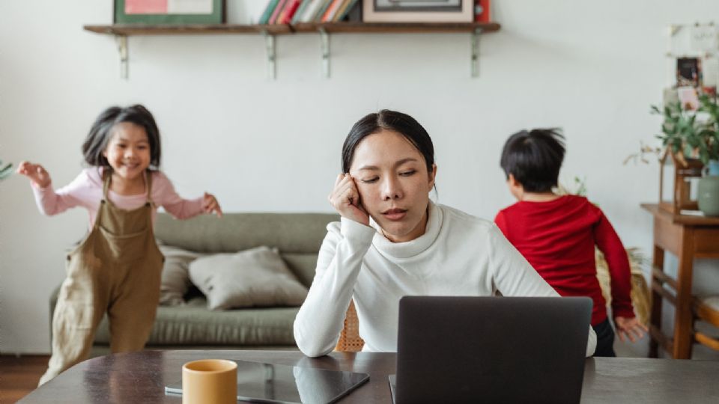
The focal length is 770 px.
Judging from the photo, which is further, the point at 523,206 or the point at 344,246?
the point at 523,206

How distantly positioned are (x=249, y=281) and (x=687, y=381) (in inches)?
82.6

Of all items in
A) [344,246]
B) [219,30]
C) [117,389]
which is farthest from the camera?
[219,30]

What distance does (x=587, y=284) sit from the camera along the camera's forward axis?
2.27 meters

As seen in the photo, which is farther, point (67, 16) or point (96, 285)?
point (67, 16)

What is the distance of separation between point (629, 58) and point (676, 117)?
549mm

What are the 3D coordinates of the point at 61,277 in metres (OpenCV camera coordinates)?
(-1.43, 0.36, 3.67)

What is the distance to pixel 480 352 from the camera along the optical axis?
0.97 meters

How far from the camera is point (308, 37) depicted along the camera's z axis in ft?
11.7

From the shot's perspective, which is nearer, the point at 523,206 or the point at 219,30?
the point at 523,206

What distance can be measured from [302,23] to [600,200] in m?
1.58

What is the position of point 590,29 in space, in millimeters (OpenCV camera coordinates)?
(1056, -789, 3514)

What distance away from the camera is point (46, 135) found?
3633 mm

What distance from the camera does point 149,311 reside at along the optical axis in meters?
2.65

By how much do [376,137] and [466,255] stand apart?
0.29 meters

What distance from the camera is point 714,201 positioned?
116 inches

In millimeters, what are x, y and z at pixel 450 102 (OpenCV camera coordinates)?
(423, -461, 3576)

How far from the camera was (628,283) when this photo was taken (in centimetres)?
222

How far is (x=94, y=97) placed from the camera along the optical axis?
3631mm

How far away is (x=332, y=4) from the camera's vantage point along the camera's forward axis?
11.1 ft

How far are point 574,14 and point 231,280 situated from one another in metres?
1.95

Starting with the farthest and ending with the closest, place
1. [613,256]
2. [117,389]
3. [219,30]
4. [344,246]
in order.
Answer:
1. [219,30]
2. [613,256]
3. [344,246]
4. [117,389]

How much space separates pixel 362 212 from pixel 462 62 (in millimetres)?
2257
